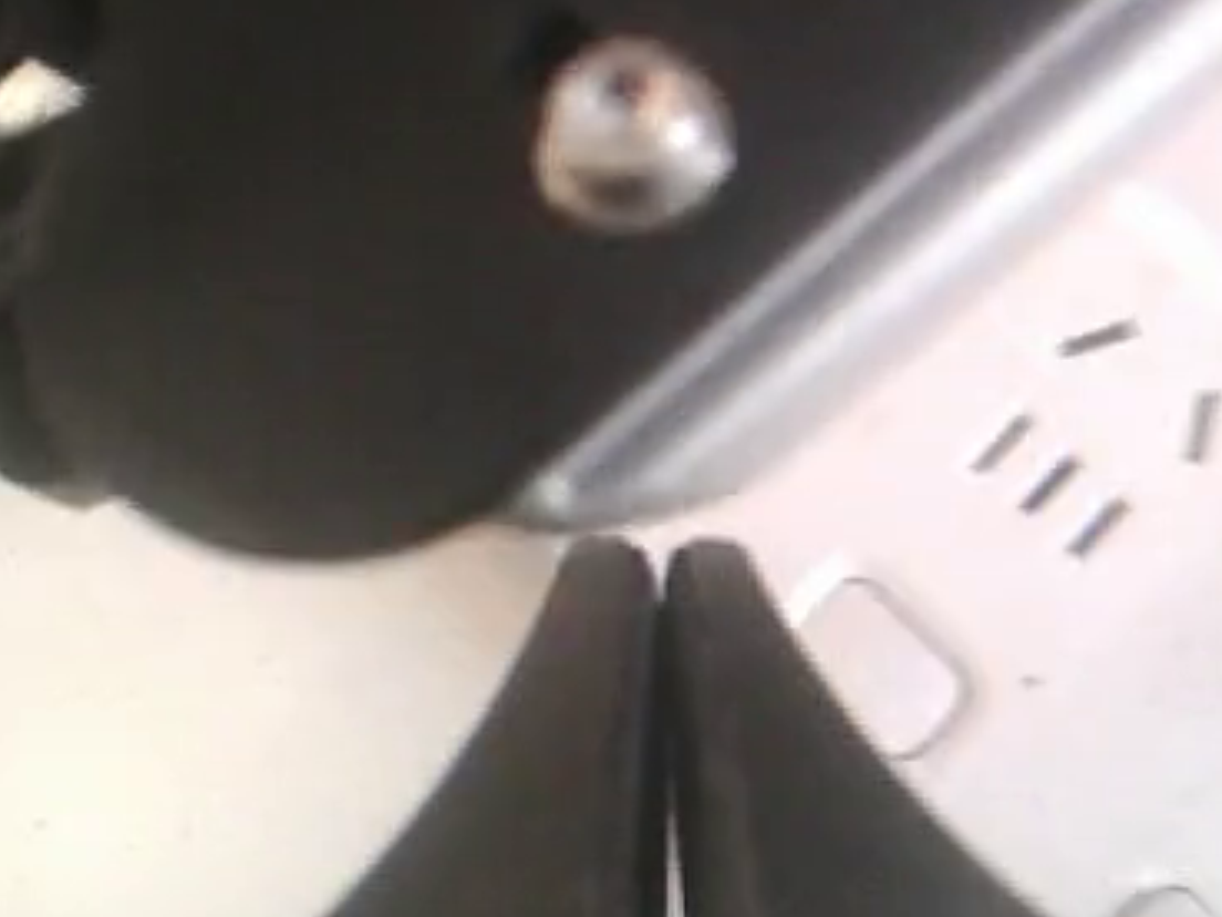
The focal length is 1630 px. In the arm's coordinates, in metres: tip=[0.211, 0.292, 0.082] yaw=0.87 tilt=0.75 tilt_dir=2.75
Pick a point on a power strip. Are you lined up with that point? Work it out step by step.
Power strip: at (1120, 573)
Going straight down, the gripper lands at: (781, 826)
Gap right in the picture ≈ 0.040 m
Gap up in the picture ≈ 0.027 m
Picture right, in the arm's axes = (cos(yaw), sin(yaw)) = (cos(0.87), sin(0.87)) = (0.645, 0.764)
Picture up, in the arm's axes = (-sin(yaw), cos(yaw)) = (-0.764, 0.645)
Move = gap right × picture right + gap up × picture up = 0.040 × (0.645, 0.764) + 0.027 × (-0.764, 0.645) = (0.005, 0.048) m
Goal = tip + move = (0.211, 0.292) + (0.005, 0.048) = (0.216, 0.340) m
Distance to move = √(0.005² + 0.048²) = 0.048 m
Lined up (within 0.02 m)? 0.048 ≥ 0.02, so no
